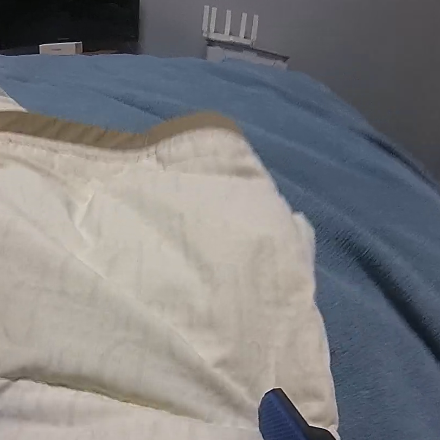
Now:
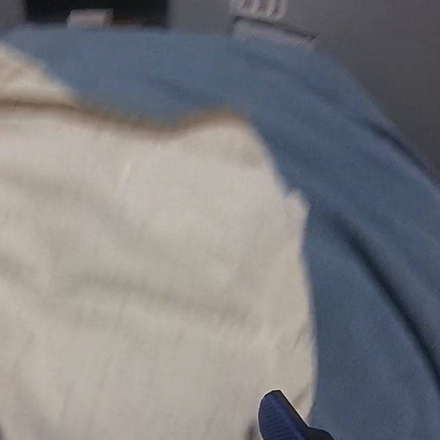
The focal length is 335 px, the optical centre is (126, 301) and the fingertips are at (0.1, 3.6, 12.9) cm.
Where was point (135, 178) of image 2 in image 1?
[105, 195]
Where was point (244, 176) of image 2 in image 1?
[234, 189]
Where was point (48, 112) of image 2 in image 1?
out of view
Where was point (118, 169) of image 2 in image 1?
[83, 187]
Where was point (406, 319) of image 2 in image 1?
[422, 336]
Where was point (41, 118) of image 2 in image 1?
out of view
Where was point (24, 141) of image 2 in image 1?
out of view
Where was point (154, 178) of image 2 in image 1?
[125, 199]
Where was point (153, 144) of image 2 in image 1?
[123, 160]
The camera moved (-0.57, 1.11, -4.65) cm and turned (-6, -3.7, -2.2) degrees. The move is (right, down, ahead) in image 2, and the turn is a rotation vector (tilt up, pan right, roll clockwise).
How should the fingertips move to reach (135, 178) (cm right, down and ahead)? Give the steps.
In image 1: (105, 195)
Lens distortion: too large to triangulate
Depth ≈ 21.0 cm
Right of the camera ≈ 0.6 cm
Down from the camera ≈ -8.1 cm
From the fingertips = (right, down, depth) − fingertips = (0.6, -8.1, 21.0) − (0.1, 3.6, 12.9) = (0.5, -11.7, 8.1) cm
Is that point where the fingertips would close? no
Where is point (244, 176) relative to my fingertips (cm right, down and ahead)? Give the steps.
In image 1: (234, 189)
Lens distortion: too large to triangulate
Depth ≈ 21.1 cm
Right of the camera ≈ 8.2 cm
Down from the camera ≈ -8.7 cm
From the fingertips = (right, down, depth) − fingertips = (8.2, -8.7, 21.1) − (0.1, 3.6, 12.9) = (8.1, -12.3, 8.2) cm
Is that point where the fingertips would close? no
